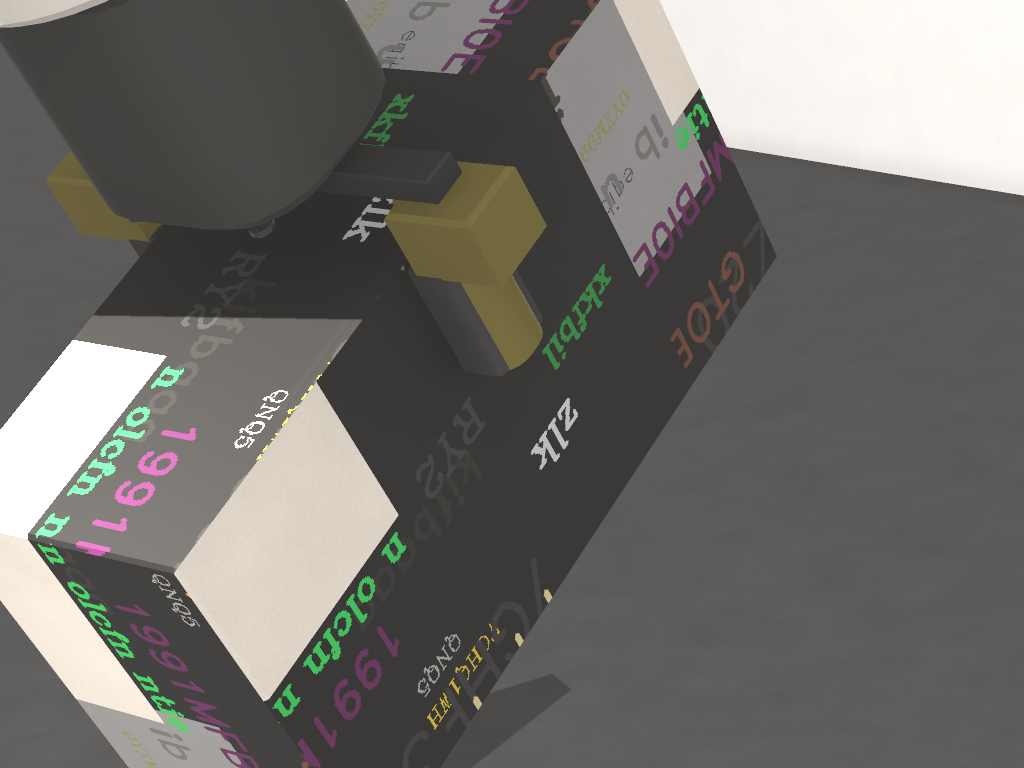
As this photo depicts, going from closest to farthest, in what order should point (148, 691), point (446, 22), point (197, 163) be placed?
point (197, 163)
point (148, 691)
point (446, 22)

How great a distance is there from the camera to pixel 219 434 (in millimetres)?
553

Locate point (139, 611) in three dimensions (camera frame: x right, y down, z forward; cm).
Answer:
(-7.0, 4.3, 55.3)

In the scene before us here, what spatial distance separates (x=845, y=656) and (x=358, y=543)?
2.00 meters

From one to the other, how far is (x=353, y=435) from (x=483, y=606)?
0.06m

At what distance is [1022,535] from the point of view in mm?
2728

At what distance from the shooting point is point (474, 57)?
60.8cm

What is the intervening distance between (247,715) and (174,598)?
0.118ft

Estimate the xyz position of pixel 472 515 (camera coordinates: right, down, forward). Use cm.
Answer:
(-0.8, 2.6, 59.4)

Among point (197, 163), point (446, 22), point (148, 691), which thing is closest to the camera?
point (197, 163)

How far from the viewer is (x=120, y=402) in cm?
57.2

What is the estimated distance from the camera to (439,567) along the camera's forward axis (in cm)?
58.8

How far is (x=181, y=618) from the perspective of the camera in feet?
1.79

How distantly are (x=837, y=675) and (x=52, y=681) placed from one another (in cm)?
71.8

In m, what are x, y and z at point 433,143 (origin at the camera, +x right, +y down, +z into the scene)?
(-0.016, -0.048, 0.592)

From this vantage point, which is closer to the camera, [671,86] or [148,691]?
[148,691]

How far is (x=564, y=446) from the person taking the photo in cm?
61.5

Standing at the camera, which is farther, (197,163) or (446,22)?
(446,22)

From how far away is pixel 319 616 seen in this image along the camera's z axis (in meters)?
0.56

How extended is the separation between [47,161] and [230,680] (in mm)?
4036

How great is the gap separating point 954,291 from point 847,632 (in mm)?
917

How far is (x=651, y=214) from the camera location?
0.63 metres

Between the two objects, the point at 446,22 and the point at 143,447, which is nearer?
the point at 143,447
